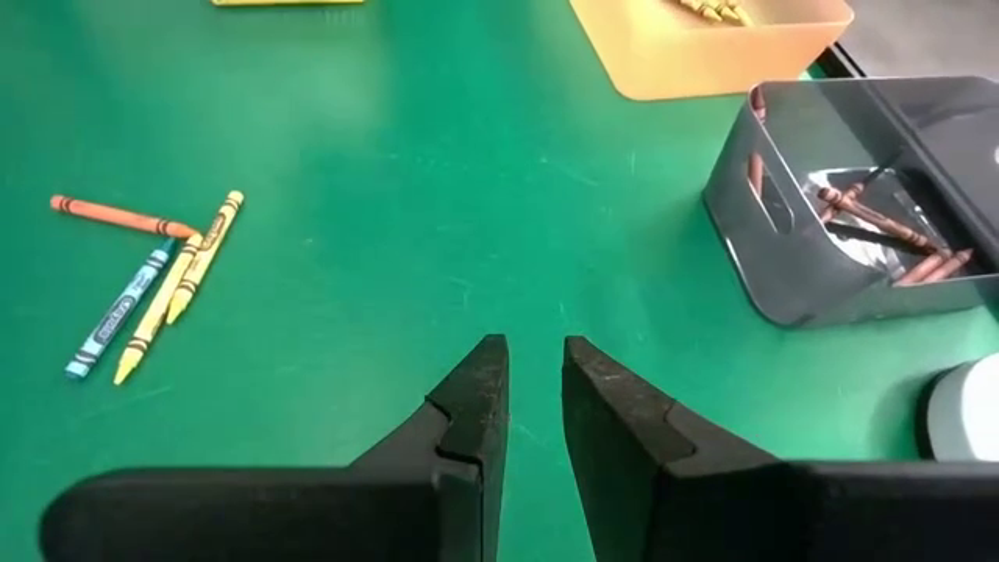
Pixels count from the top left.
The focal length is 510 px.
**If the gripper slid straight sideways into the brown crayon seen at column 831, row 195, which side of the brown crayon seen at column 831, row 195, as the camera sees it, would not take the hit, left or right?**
Right

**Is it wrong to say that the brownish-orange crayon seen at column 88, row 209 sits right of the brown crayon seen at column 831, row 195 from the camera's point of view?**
Yes

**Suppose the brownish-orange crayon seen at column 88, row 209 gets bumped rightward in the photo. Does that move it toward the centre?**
Yes

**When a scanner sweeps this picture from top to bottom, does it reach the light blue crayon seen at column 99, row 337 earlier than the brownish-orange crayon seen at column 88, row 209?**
No

